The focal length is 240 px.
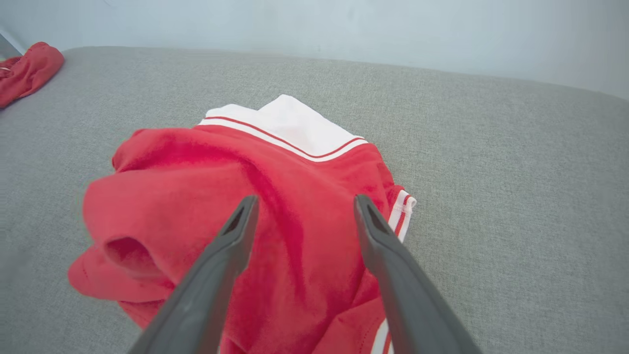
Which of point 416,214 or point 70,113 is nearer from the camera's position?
point 416,214

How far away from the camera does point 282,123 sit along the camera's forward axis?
0.761 ft

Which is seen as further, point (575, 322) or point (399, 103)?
point (399, 103)

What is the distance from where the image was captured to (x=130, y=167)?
159mm

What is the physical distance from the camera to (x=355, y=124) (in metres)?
0.250

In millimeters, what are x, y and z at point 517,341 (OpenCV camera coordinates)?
(129, 105, 144)

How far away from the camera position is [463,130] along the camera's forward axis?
0.240 m

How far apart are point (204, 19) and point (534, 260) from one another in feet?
2.133

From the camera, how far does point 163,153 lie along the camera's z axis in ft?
0.520

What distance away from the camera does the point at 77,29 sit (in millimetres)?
612

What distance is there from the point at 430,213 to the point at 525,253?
0.233ft

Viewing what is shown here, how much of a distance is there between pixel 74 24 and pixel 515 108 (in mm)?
981

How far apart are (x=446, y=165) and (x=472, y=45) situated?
335 millimetres

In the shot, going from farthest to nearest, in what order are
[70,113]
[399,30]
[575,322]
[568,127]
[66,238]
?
[399,30], [70,113], [568,127], [66,238], [575,322]

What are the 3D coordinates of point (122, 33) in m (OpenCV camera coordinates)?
(-0.483, -0.361, 0.585)

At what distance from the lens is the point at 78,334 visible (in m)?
0.168

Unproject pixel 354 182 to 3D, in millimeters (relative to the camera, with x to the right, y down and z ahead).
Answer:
(32, 6, 191)

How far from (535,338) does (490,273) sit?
45 millimetres

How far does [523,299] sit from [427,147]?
0.136 m

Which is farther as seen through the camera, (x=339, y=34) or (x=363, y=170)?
(x=339, y=34)

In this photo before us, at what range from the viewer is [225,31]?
51.5 centimetres

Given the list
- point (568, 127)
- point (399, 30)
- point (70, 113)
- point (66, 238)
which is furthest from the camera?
point (399, 30)

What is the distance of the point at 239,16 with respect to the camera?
48.1 centimetres
